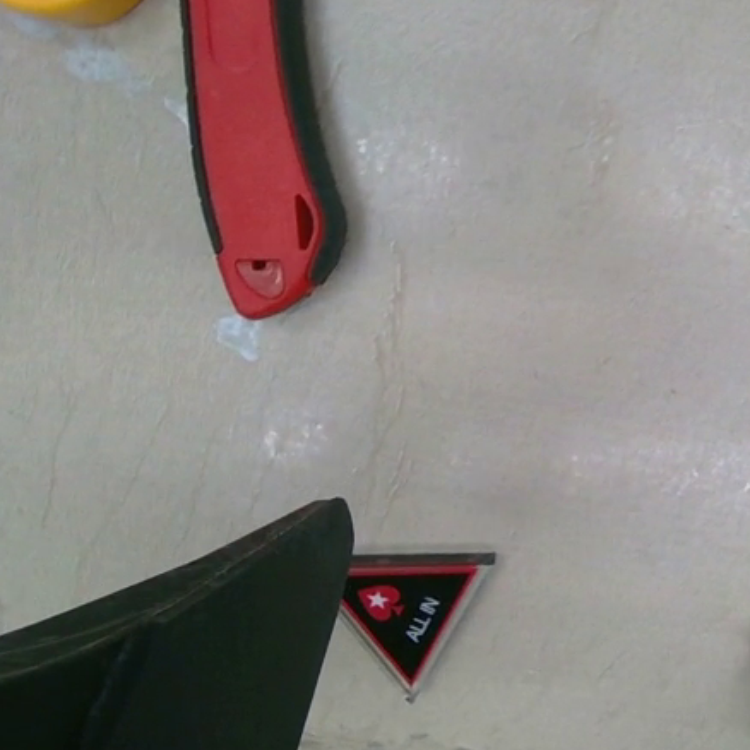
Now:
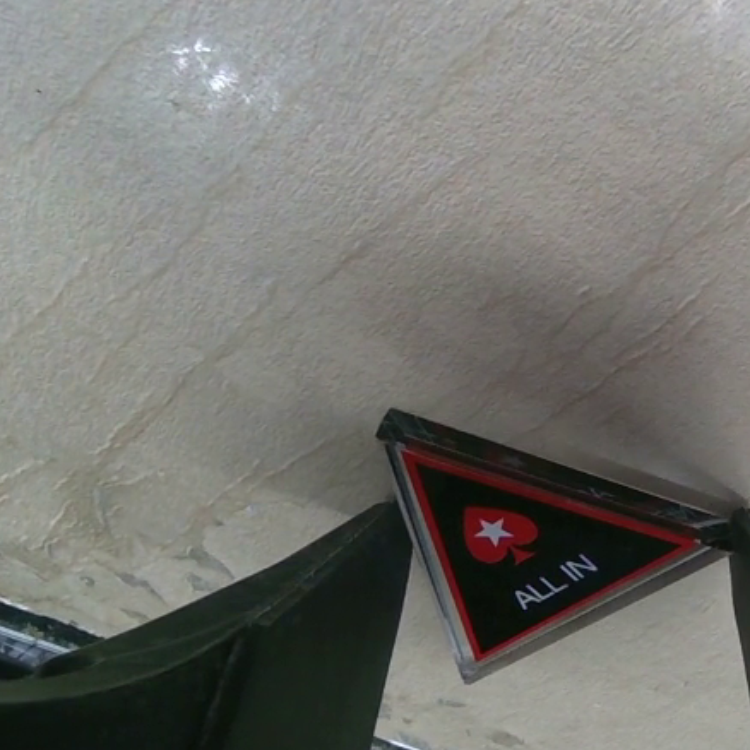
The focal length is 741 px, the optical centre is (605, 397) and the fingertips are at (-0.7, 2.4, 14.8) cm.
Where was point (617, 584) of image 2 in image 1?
[453, 608]
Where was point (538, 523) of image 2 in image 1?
[396, 587]
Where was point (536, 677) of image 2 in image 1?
[455, 696]
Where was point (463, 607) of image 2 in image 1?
[386, 651]
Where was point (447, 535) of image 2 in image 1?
[352, 616]
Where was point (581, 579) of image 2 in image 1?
[434, 612]
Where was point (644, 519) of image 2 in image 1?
[438, 570]
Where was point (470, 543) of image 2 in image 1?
[370, 611]
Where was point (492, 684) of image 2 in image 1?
[434, 711]
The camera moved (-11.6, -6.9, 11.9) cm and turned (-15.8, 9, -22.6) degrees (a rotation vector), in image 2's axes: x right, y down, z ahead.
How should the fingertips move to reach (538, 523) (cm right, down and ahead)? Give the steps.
In image 1: (396, 587)
Lens distortion: small
Without the rotation = (396, 587) rotated by (15.8, -9, 22.6) degrees = (250, 267)
Parallax in x = 250 - 538 = -288 px
Pixels from centre = 250 - 605 = -355 px
Depth = (focal length * move right - pixels from centre * move ahead) / parallax = (741 * (-11.6) - (-355) * 11.9) / (-288) = (-8595.6 - (-4224.5)) / (-288) = -4371.1 / (-288) = 15.2 cm
Right of the camera = (x - centre x) * depth / focal length = (538 - 605) * 15.2 / 741 = -1.4 cm
Down from the camera = (y - centre y) * depth / focal length = (523 - 397) * 15.2 / 741 = 2.6 cm
From the fingertips = (right, down, depth) - fingertips = (-1.4, 2.6, 15.2) - (-0.7, 2.4, 14.8) = (-0.7, 0.2, 0.4) cm
Between the fingers? yes
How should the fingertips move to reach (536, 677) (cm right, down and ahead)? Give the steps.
In image 1: (455, 696)
Lens distortion: small
Without the rotation = (455, 696) rotated by (15.8, -9, 22.6) degrees = (278, 390)
Parallax in y = 390 - 677 = -287 px
Pixels from centre = 390 - 397 = -7 px
Depth = (focal length * move down - pixels from centre * move ahead) / parallax = (741 * (-6.9) - (-7) * 11.9) / (-287) = (-5112.9 - (-83.3)) / (-287) = -5029.6 / (-287) = 17.5 cm
Right of the camera = (x - centre x) * depth / focal length = (536 - 605) * 17.5 / 741 = -1.6 cm
Down from the camera = (y - centre y) * depth / focal length = (677 - 397) * 17.5 / 741 = 6.6 cm
From the fingertips = (right, down, depth) - fingertips = (-1.6, 6.6, 17.5) - (-0.7, 2.4, 14.8) = (-0.9, 4.2, 2.7) cm
Between the fingers? no
